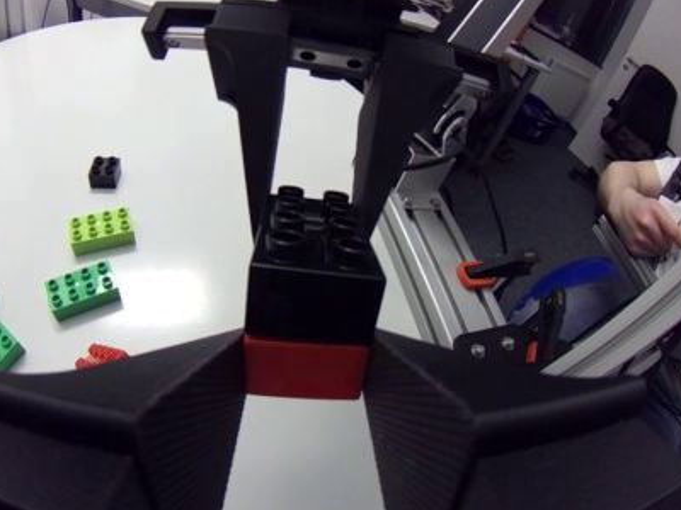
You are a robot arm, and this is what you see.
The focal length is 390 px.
Could you estimate how far the black brick at (317, 271) is from the camera? (in centimetres)

approx. 9 cm

In this photo, does the red brick at (307, 364) lie less than 5.4 cm from the point the shot was taken from? Yes or no?

no

Verify: the point at (574, 41) has smaller depth from the camera than the point at (206, 488). Yes or no?

no

Please determine how far apart the red brick at (307, 364) and the point at (574, 41) are. (in centimetres)

approx. 373 cm

How far is the point at (164, 152) from where the picture was taken? (in centimetres)

approx. 42 cm

